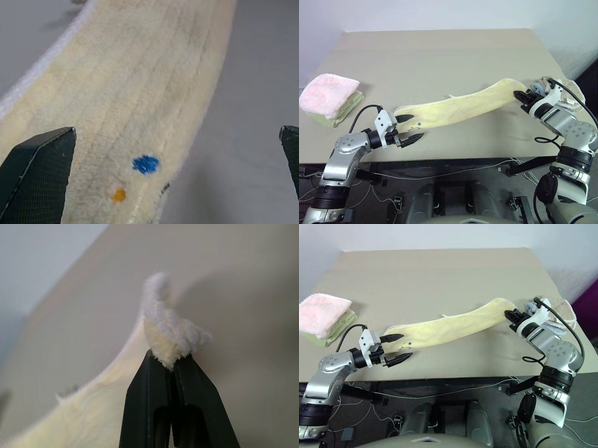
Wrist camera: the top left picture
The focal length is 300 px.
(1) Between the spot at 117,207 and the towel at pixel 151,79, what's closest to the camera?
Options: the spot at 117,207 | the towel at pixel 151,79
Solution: the spot at 117,207
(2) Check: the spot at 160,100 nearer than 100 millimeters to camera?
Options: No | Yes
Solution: No
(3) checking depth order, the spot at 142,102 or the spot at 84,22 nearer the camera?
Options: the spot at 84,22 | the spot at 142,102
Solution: the spot at 142,102
